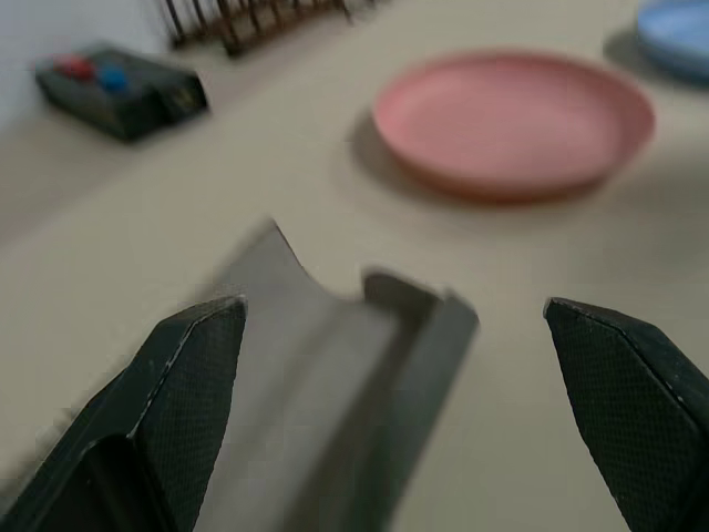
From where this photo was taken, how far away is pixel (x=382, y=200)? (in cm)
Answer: 29.7 centimetres
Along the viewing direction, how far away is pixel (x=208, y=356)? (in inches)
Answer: 3.1 inches
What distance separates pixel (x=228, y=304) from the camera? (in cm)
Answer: 9.4 centimetres
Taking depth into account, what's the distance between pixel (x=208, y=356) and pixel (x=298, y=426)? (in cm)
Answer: 11.9 centimetres
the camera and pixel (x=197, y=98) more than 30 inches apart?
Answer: no
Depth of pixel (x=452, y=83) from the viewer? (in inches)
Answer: 15.4 inches
